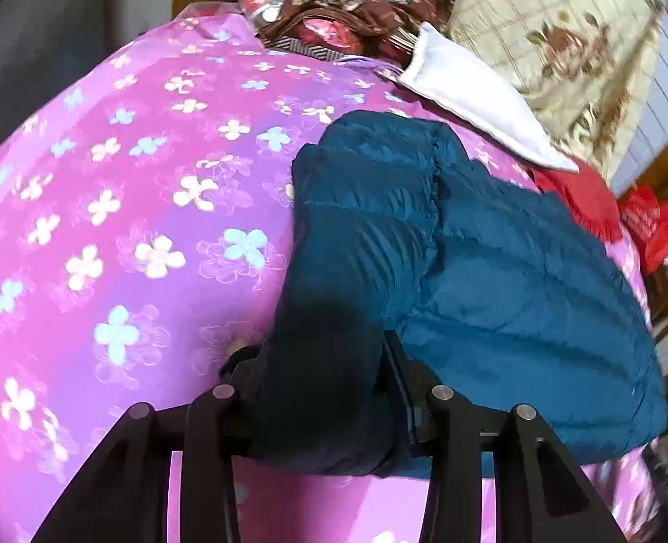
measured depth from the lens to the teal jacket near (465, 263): 166 millimetres
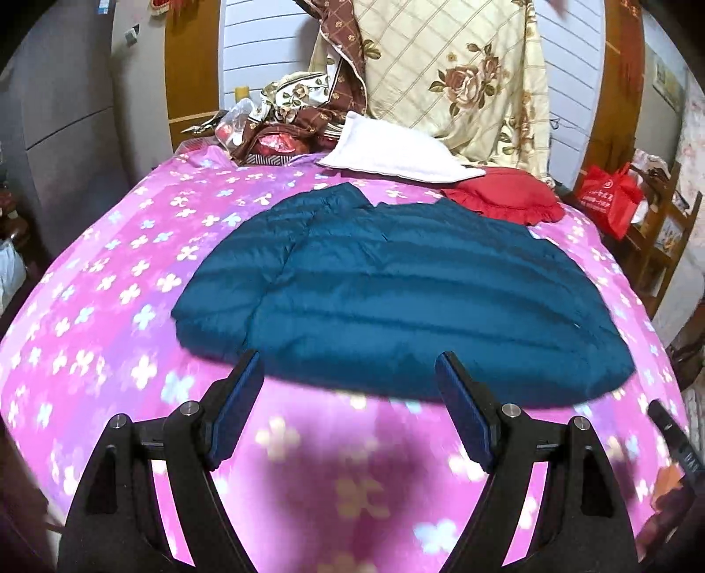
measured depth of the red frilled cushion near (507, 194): 568 millimetres
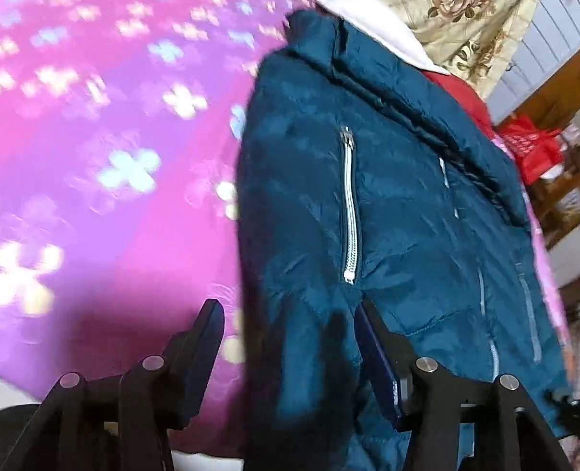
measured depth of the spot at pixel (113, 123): 172 millimetres
